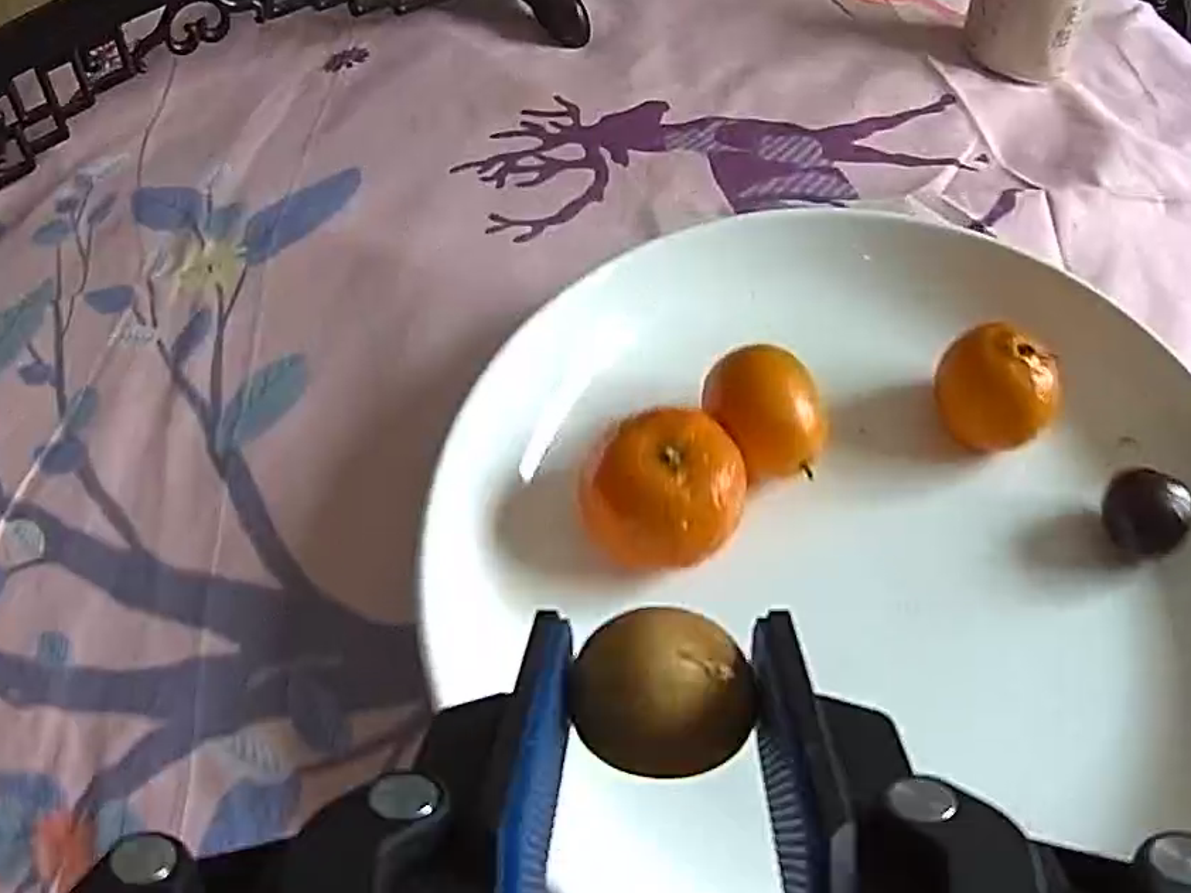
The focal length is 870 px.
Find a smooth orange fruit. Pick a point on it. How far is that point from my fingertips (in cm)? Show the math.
Where the fingertips would meet: at (655, 640), depth ≈ 13.1 cm
Smooth orange fruit: at (661, 494), depth ≈ 22.1 cm
Forward = object depth - fingertip depth = 22.1 - 13.1 = 9.0 cm
Right of the fingertips ≈ 0.1 cm
Down from the fingertips ≈ -1.4 cm
Straight-line distance = √(forward² + right² + down²) = √(9.0² + 0.1² + (-1.4)²) = 9.1 cm
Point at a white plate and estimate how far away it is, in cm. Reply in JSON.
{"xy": [1109, 699], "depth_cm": 21.8}
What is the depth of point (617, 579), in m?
0.239
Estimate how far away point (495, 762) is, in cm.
8.8
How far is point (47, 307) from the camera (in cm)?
31.3
